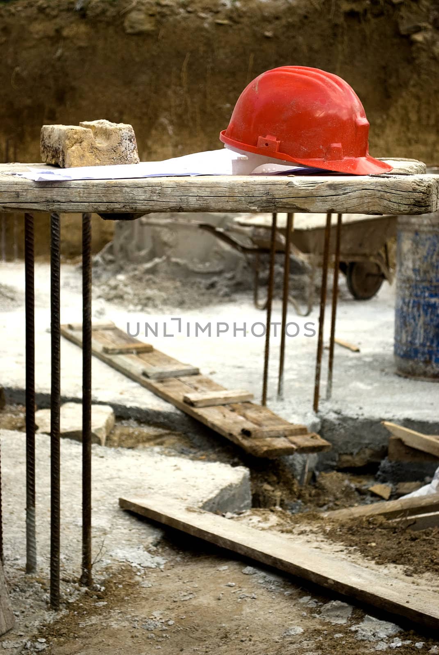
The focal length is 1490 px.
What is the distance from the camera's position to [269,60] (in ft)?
77.7

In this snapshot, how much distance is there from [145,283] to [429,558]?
1266cm

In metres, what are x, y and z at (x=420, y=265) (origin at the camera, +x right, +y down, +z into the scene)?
(1.61, -0.50, 11.87)

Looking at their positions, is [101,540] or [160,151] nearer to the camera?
[101,540]

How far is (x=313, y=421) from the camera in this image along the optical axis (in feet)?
33.6

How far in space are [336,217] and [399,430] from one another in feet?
27.7

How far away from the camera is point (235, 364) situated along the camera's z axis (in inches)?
508

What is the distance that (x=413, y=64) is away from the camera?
23437mm

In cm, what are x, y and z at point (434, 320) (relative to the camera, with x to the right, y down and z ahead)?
(173, -6, 1196)

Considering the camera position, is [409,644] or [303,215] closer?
[409,644]

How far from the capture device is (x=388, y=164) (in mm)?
4512

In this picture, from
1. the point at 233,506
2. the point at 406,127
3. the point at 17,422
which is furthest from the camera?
the point at 406,127

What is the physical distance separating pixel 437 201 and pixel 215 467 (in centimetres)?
521

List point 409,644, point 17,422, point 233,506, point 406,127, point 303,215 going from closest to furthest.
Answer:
point 409,644 → point 233,506 → point 17,422 → point 303,215 → point 406,127

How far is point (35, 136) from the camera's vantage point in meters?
24.7

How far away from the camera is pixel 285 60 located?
77.7 feet

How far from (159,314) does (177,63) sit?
8.17 m

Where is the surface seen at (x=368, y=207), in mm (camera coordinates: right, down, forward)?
(362, -291, 3604)

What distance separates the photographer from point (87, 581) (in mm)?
6203

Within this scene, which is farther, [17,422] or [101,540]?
[17,422]

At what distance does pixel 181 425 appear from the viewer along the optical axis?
407 inches

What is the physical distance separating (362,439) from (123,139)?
239 inches

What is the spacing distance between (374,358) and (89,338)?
7.85 meters
